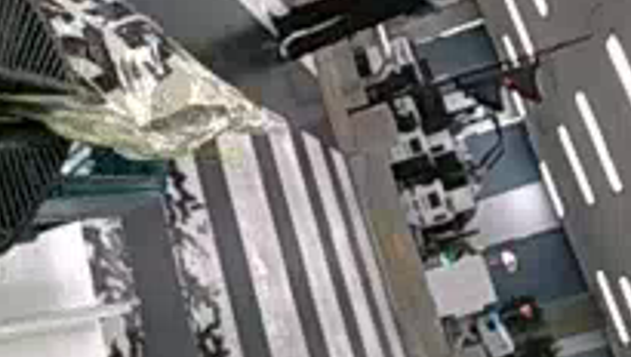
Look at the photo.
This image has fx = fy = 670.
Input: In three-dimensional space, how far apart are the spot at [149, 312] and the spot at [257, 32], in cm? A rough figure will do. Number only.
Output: 296
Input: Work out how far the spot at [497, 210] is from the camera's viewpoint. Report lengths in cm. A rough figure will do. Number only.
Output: 1426
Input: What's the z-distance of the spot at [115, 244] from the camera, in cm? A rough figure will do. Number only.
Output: 207
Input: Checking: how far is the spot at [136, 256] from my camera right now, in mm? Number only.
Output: 2176
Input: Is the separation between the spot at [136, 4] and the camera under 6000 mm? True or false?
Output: true
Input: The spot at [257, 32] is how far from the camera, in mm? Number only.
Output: 4714
